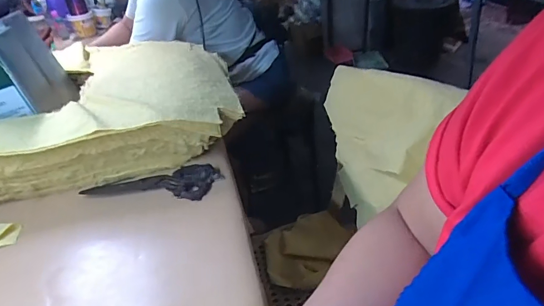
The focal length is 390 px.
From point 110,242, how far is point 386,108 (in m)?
0.59

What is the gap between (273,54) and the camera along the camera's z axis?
3.872ft

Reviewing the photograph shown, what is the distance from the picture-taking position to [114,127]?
63.7cm

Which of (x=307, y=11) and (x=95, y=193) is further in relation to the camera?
(x=307, y=11)

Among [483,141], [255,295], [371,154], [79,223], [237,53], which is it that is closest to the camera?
[483,141]

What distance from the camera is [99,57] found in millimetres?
952

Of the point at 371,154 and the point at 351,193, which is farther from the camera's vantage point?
the point at 351,193

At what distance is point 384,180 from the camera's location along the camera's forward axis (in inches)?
32.10

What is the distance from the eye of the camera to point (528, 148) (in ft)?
0.63

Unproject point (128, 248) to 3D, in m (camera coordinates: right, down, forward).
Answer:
(-0.207, 0.138, 0.570)

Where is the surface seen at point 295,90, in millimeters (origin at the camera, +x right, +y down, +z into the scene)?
(79, -209, 1317)

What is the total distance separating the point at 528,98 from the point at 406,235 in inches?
7.29

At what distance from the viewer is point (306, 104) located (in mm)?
1319

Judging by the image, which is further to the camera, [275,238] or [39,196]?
[275,238]

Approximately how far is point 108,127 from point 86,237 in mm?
175

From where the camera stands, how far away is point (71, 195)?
684 millimetres

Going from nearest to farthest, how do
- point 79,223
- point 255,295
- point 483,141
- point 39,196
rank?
point 483,141 → point 255,295 → point 79,223 → point 39,196

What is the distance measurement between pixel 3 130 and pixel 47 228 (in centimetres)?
19.9

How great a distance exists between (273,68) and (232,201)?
65.2 centimetres

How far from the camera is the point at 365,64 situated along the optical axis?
2.62 m

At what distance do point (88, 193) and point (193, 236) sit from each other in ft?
0.74

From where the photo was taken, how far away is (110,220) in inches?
24.22

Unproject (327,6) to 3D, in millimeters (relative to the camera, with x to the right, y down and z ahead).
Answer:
(321, -846, 2289)
